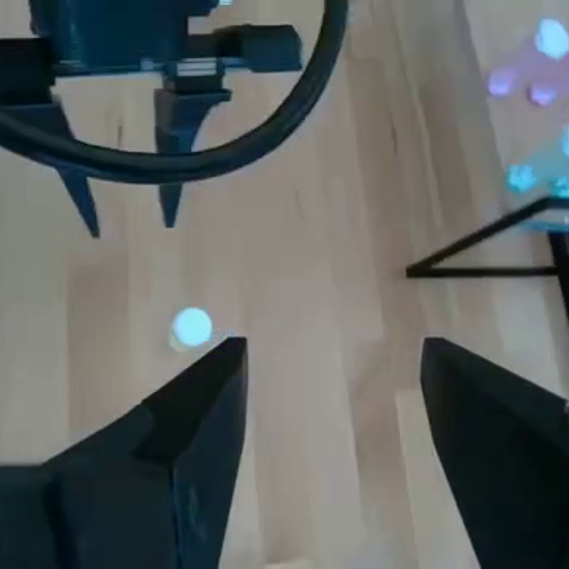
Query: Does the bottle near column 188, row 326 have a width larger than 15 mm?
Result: Yes
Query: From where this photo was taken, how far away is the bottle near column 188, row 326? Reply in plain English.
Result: The camera is separated from the bottle near column 188, row 326 by 37.0 cm.
